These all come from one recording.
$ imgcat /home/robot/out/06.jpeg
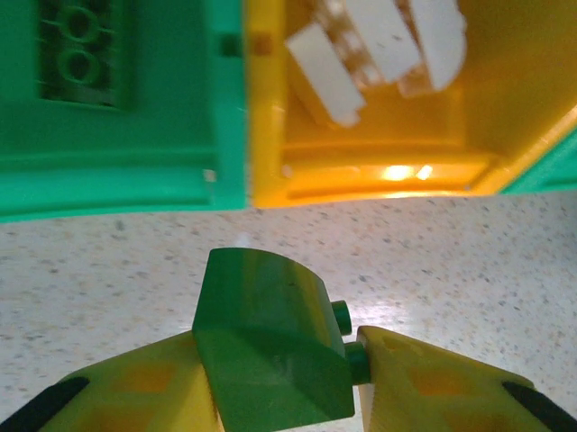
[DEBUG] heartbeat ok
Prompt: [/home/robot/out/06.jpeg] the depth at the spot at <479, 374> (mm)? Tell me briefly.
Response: The depth is 64 mm.

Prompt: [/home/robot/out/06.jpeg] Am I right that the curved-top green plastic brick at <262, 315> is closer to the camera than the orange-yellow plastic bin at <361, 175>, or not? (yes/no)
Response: yes

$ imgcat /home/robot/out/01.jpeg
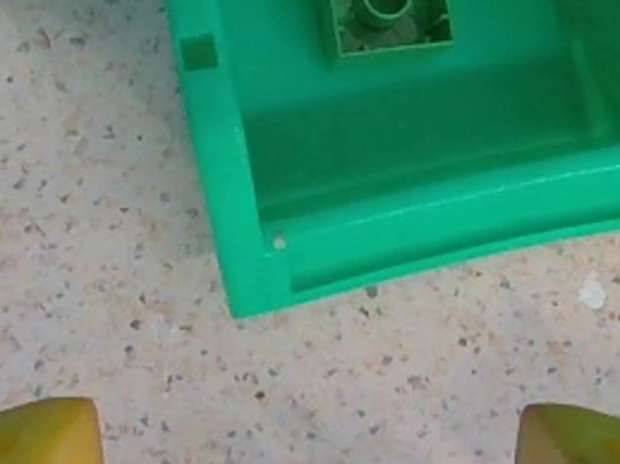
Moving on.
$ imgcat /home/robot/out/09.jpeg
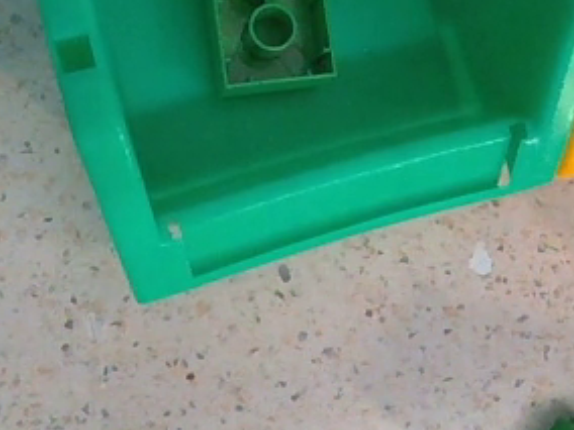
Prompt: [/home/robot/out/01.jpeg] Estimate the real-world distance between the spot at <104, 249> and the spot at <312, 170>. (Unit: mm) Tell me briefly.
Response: Looks like 60 mm.

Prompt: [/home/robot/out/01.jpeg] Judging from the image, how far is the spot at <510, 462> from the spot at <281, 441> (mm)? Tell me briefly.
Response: Roughly 63 mm.

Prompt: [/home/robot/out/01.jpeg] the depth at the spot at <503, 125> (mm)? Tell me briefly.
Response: That's 261 mm.

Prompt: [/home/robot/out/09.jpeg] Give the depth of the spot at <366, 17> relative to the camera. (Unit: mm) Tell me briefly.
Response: Depth: 239 mm.

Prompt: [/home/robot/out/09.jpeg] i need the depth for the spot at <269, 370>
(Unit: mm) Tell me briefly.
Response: The camera is 238 mm from the spot at <269, 370>.

